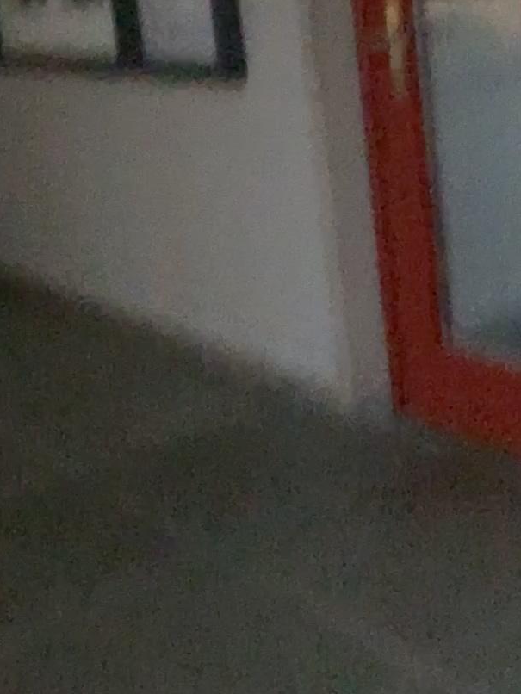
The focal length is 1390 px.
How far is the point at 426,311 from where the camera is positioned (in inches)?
135

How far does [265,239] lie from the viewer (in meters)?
3.75

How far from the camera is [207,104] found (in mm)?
3811

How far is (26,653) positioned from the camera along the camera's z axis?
276 centimetres

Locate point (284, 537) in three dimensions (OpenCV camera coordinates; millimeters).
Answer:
(53, 417, 3110)

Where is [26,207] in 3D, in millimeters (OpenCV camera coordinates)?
(-839, -498, 4927)

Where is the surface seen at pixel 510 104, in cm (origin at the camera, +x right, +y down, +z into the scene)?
(56, -54, 306)

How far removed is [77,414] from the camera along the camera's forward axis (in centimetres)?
400

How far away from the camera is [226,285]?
3.98 meters

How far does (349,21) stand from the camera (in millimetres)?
3260

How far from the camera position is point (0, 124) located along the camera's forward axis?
4888 mm

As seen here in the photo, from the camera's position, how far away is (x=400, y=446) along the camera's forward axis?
3481 mm
